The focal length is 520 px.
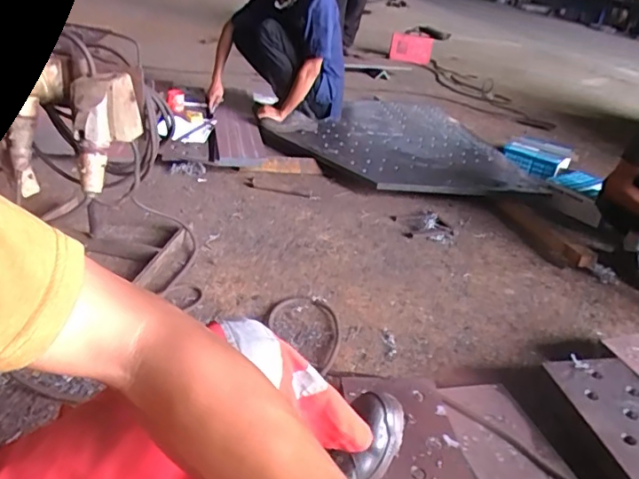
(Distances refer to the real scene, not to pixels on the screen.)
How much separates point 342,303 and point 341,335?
0.443 feet

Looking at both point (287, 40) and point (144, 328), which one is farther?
point (287, 40)

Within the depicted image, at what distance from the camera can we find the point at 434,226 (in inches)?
71.60

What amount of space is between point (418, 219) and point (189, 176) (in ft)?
2.902

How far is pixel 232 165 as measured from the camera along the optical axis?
6.709 ft

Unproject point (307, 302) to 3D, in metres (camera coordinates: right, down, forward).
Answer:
(-0.031, 0.166, 1.377)

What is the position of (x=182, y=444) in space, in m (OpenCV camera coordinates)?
(-0.080, 0.120, 0.308)

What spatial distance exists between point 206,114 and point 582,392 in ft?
6.518

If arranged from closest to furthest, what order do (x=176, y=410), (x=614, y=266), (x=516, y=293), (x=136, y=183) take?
(x=176, y=410), (x=136, y=183), (x=516, y=293), (x=614, y=266)

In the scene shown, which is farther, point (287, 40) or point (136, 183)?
point (287, 40)

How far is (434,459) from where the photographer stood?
0.860 metres

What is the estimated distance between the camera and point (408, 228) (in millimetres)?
1866

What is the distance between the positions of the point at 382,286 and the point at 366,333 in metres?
0.224

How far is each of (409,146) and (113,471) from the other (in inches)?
92.09

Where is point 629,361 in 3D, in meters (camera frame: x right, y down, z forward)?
(0.694, 0.273, 1.175)

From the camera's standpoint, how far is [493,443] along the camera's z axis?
992mm

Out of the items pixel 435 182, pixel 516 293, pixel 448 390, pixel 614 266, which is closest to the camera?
pixel 448 390

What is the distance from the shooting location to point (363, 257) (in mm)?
1656

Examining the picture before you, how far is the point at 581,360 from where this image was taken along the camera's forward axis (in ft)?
3.701

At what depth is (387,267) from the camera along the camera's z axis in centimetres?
162.3

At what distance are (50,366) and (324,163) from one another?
1.939 meters

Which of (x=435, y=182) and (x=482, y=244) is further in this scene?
(x=435, y=182)

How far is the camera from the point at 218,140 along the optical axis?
2139 mm
